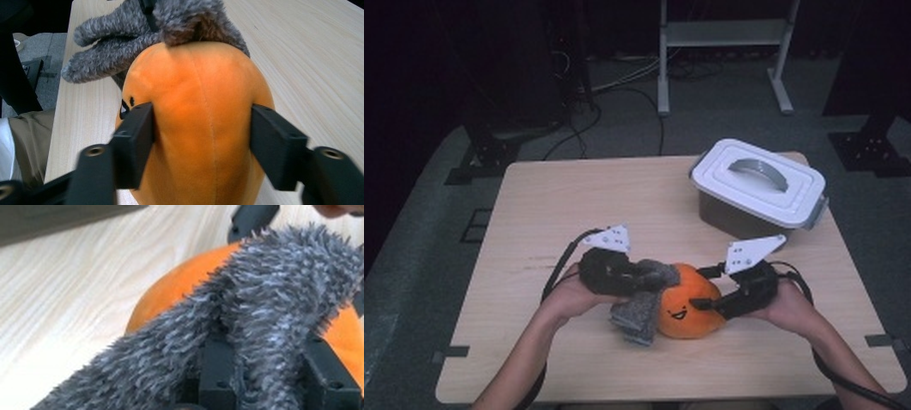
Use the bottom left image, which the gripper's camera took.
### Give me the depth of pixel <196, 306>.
It's 10.4 centimeters away.

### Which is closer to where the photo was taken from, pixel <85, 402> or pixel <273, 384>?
I'd say pixel <273, 384>.

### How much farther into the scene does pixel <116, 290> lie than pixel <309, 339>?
Depth difference is 20.0 centimeters.

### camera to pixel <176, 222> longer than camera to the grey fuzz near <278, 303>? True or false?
True

